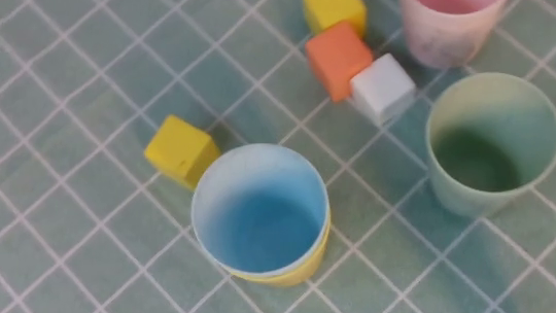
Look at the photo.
Would moving the green cup at 492,130 leftward in the camera view bring it horizontally closer to the light blue cup at 259,202?
[1] yes
[2] no
Answer: [1]
For a vector drawn from the white block at 383,89 to the green cup at 492,130 in image coordinates, does its horizontal component point left or right?
[1] right
[2] left
Answer: [1]
In pixel coordinates, is x of the light blue cup at 259,202 minus x of the pink cup at 445,40 positive or negative?
[1] positive
[2] negative
Answer: [2]
